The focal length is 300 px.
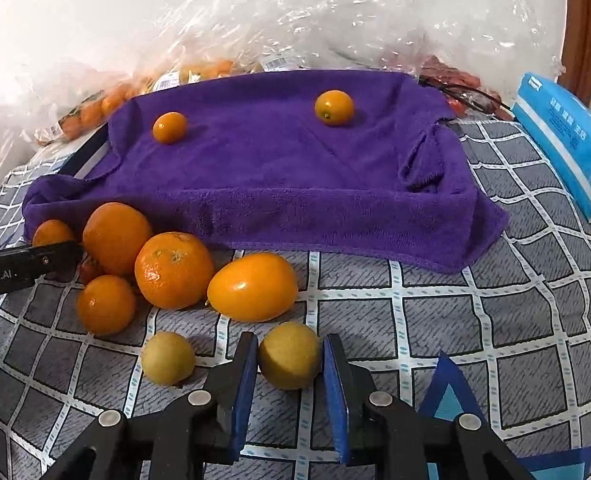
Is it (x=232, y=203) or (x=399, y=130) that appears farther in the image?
(x=399, y=130)

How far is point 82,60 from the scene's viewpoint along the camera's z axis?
386mm

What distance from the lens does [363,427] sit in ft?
0.210

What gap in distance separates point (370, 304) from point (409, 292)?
21 mm

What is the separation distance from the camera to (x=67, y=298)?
0.158 m

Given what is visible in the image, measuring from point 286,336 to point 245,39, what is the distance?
1.239 ft

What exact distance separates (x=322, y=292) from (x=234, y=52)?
358 mm

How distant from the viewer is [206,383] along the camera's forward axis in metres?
0.080

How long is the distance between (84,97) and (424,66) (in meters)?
0.451

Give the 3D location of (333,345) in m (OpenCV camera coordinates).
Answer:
(0.013, 0.037, 0.100)

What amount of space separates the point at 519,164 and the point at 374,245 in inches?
6.77

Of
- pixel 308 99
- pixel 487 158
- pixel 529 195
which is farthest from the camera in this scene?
pixel 308 99

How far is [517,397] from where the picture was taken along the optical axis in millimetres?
91

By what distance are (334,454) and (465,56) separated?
1.429 feet

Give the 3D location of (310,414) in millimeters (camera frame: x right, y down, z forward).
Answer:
(6, 70, 106)

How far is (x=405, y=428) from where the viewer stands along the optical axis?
0.058m

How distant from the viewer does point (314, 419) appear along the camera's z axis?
0.343ft

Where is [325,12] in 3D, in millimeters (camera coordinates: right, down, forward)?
(32, -241, 247)

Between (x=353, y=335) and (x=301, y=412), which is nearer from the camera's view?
(x=301, y=412)

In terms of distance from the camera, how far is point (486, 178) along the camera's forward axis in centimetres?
19.3

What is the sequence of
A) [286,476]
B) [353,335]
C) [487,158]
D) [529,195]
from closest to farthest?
[286,476], [353,335], [529,195], [487,158]

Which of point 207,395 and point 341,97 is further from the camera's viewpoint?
point 341,97

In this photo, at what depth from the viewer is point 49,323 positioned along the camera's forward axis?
5.71 inches
